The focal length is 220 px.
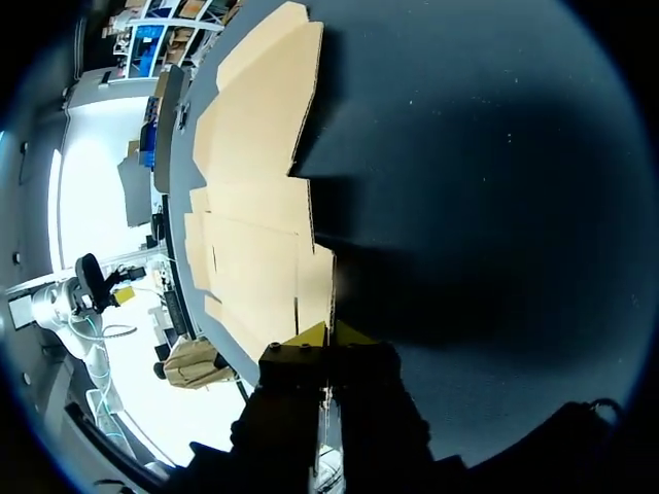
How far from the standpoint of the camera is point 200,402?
2.51m

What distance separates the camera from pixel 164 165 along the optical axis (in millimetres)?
1258

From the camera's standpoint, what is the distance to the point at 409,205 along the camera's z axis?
9.3 cm

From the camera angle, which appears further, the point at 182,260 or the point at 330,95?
the point at 182,260

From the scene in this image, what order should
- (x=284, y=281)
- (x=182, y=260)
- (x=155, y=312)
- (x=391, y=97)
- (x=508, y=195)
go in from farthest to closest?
(x=155, y=312) > (x=182, y=260) > (x=284, y=281) > (x=391, y=97) > (x=508, y=195)

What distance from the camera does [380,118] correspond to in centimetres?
9.3

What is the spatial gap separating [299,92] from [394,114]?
7.6cm

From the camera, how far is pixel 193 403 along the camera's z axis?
2.40 meters

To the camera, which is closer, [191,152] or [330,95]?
[330,95]

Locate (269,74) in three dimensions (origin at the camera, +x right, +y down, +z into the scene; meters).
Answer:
(-0.055, -0.152, 0.140)

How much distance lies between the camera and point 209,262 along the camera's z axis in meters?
0.29

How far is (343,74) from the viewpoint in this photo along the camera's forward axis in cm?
10.0

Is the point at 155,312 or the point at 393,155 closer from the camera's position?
the point at 393,155

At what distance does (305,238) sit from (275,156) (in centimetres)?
6.8

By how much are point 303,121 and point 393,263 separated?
10.4cm

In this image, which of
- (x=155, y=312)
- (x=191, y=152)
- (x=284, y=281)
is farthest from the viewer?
(x=155, y=312)

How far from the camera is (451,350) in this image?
0.285 ft

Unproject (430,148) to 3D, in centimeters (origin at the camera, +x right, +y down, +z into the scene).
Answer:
(4.3, -4.3, 8.1)

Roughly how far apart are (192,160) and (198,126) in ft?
0.24

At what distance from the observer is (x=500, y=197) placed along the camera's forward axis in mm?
65

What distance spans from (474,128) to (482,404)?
0.456 ft

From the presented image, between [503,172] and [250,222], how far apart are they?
18.2 centimetres

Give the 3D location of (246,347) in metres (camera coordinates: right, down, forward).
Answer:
(-0.114, 0.133, 0.251)
